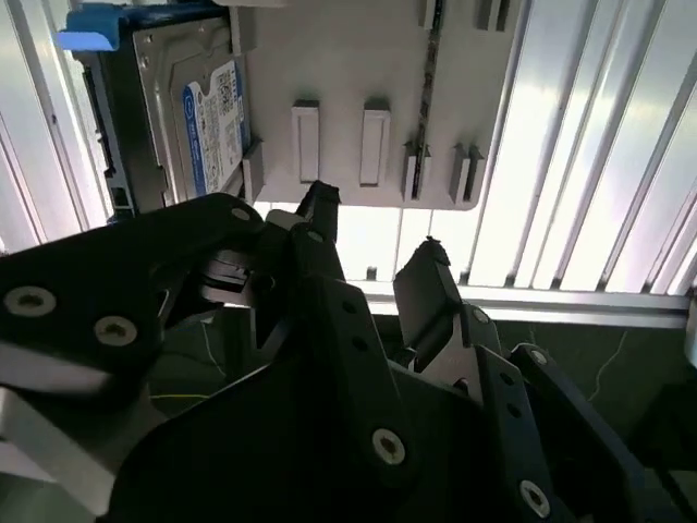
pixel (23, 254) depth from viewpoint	0.07 m.
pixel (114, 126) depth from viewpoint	0.15 m.
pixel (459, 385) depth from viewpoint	0.10 m.
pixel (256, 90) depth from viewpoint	0.28 m.
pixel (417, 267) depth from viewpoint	0.15 m.
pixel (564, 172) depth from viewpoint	0.32 m.
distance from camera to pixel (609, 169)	0.31 m.
